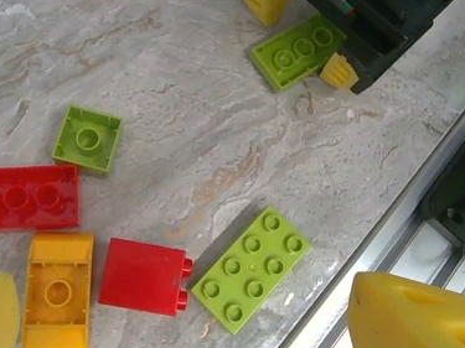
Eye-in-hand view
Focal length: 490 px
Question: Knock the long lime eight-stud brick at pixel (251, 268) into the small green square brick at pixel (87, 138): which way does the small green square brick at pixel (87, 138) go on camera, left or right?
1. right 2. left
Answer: 2

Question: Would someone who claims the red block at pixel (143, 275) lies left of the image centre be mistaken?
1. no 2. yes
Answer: 1

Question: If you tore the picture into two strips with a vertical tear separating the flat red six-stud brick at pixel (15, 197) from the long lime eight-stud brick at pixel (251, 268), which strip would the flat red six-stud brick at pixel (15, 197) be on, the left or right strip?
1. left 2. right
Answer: 1

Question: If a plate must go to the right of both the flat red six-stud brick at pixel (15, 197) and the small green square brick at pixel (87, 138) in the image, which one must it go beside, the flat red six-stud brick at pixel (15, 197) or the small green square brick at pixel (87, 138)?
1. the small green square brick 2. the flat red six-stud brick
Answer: 1

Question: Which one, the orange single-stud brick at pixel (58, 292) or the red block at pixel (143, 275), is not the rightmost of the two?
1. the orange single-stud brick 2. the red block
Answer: 1

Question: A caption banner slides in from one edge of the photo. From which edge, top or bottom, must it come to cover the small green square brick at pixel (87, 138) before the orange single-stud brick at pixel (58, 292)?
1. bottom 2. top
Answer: 2

